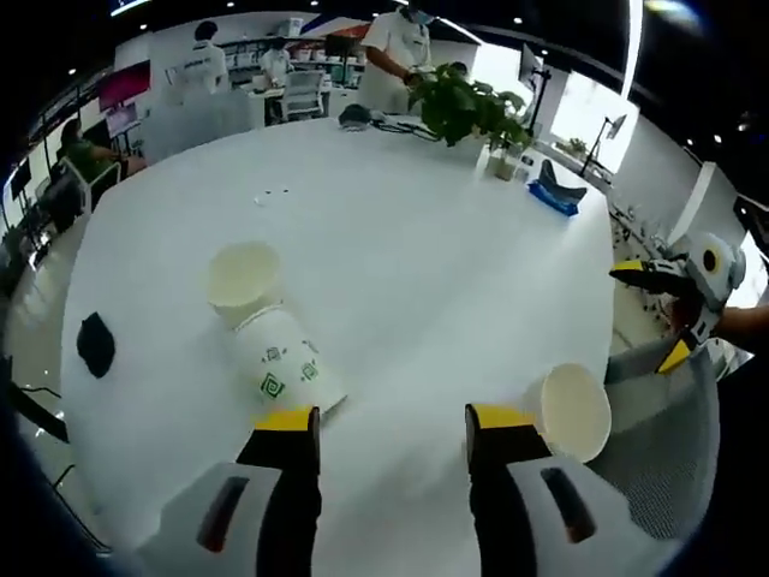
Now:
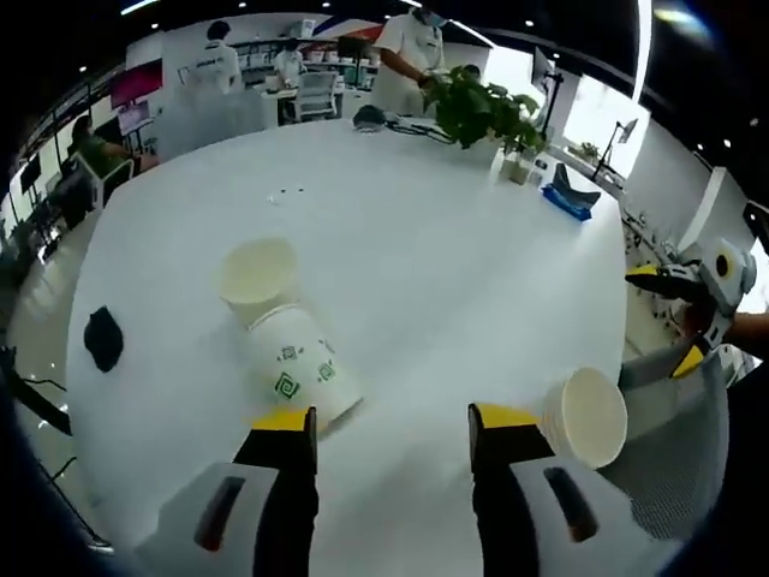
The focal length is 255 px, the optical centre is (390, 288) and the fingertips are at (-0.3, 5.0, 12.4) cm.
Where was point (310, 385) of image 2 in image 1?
[294, 384]
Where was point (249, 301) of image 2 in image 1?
[233, 304]
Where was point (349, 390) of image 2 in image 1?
[332, 388]
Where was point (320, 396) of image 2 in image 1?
[304, 394]
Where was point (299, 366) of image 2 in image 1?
[283, 366]
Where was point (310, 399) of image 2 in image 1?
[295, 398]
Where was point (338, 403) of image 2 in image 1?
[322, 401]
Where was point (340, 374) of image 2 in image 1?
[323, 373]
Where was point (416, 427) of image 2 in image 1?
[404, 424]
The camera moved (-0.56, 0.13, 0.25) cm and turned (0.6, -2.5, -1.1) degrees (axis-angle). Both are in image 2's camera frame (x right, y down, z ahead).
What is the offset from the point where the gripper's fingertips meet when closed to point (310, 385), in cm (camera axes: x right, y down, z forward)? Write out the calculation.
Match in image 1: (294, 384)
Lens distortion: small
With the camera's turn undone = (294, 384) rotated by (-0.6, 2.5, 1.1) degrees = (304, 384)
Shift in x = 304 - 310 = -6 px, too small to triangulate
Depth by eye ≈ 14.8 cm
Right of the camera ≈ -5.1 cm
Down from the camera ≈ 6.1 cm
Offset = (right, down, depth) - fingertips = (-5.1, 6.1, 14.8) - (-0.3, 5.0, 12.4) = (-4.8, 1.1, 2.4) cm
Between the fingers? no
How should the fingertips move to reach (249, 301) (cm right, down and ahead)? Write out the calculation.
Match in image 1: (233, 304)
Lens distortion: too large to triangulate
Depth by eye ≈ 15.3 cm
Right of the camera ≈ -9.5 cm
Down from the camera ≈ 0.8 cm
Offset = (right, down, depth) - fingertips = (-9.5, 0.8, 15.3) - (-0.3, 5.0, 12.4) = (-9.2, -4.2, 2.9) cm
Between the fingers? no
